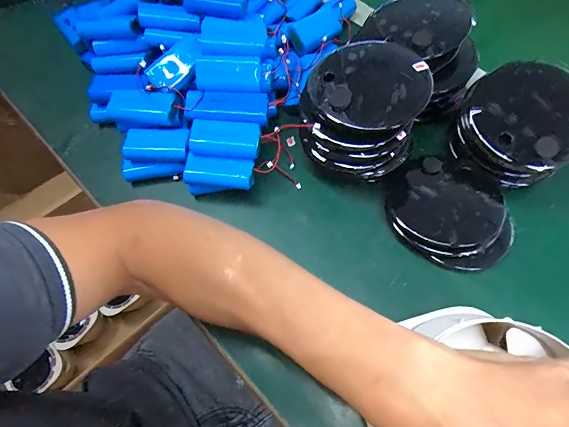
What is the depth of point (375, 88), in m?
0.30
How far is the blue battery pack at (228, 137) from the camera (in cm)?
33.5
